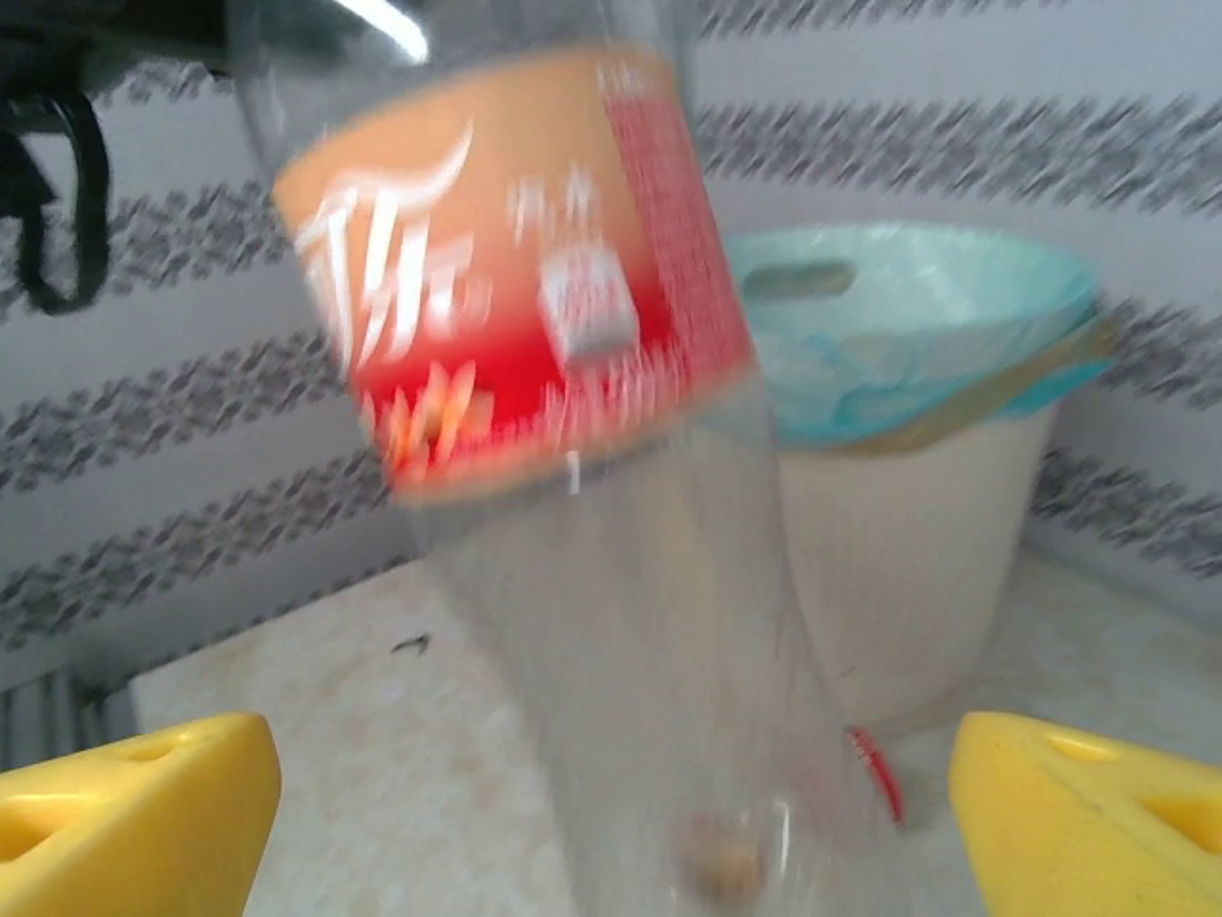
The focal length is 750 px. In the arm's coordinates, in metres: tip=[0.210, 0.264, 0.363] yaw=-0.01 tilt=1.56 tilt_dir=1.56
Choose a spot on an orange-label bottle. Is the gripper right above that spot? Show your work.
Orange-label bottle: pixel (506, 230)
Going straight down, the gripper lands: below the image
Offset right in the image ≈ -0.007 m
Offset up in the image ≈ 0.025 m
Image right, in the arm's axes = (cos(yaw), sin(yaw)) = (cos(-0.01), sin(-0.01)) = (1.000, -0.010)
Image up, in the arm's axes = (-sin(yaw), cos(yaw)) = (0.010, 1.000)
Move = offset right × image right + offset up × image up = -0.007 × (1.000, -0.010) + 0.025 × (0.010, 1.000) = (-0.007, 0.025) m
Target = tip + move = (0.210, 0.264) + (-0.007, 0.025) = (0.203, 0.289) m
Distance to move = √((-0.007)² + 0.025²) = 0.026 m
Lined up (within 0.02 m)? 0.026 ≥ 0.02, so no
